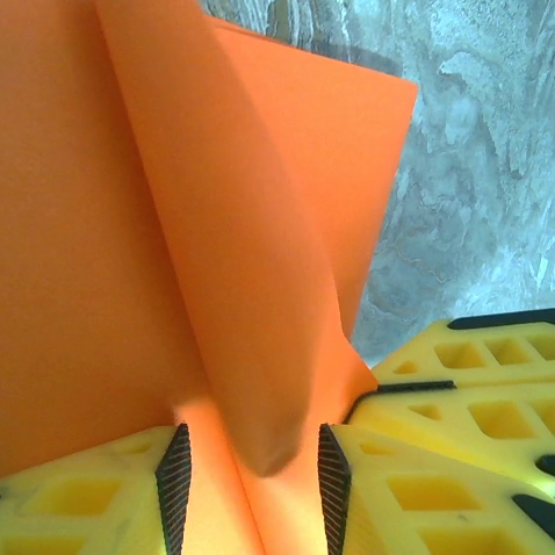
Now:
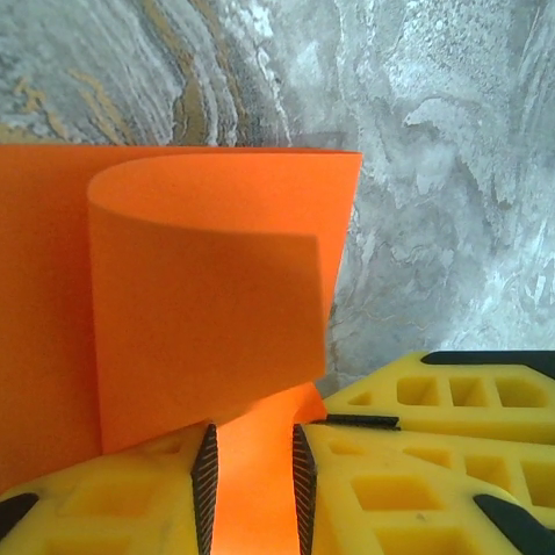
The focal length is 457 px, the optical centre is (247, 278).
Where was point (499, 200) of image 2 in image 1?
[512, 168]
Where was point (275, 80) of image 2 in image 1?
[343, 4]
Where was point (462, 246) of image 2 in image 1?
[479, 206]
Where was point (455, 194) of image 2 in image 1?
[476, 151]
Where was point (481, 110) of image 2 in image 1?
[502, 74]
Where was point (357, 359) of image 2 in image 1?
[386, 295]
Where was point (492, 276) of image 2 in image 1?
[502, 246]
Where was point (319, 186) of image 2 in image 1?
[372, 109]
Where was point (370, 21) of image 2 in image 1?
out of view
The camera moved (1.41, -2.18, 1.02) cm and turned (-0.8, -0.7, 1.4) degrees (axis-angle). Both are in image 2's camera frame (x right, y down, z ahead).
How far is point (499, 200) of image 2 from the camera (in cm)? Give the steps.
Match in image 1: (512, 168)
Lens distortion: small
With the camera's turn undone = (512, 168) rotated by (0.8, 0.7, -1.4) degrees = (518, 154)
Shift in y = 154 - 200 = -46 px
Pixels from centre = 154 - 278 = -124 px
Depth = (focal length × move down - pixels from centre × move ahead) / shift = (457 × (-2.18) - (-124) × 1.02) / (-46) = (-996.26 - (-126.48)) / (-46) = -869.78 / (-46) = 18.9 cm
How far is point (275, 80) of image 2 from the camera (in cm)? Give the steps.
Match in image 1: (343, 4)
Lens distortion: small
With the camera's turn undone = (343, 4) rotated by (0.8, 0.7, -1.4) degrees = (343, -8)
Shift in y = -8 - 80 = -88 px
Pixels from centre = -8 - 278 = -286 px
Depth = (focal length × move down - pixels from centre × move ahead) / shift = (457 × (-2.18) - (-286) × 1.02) / (-88) = (-996.26 - (-291.72)) / (-88) = -704.54 / (-88) = 8.0 cm
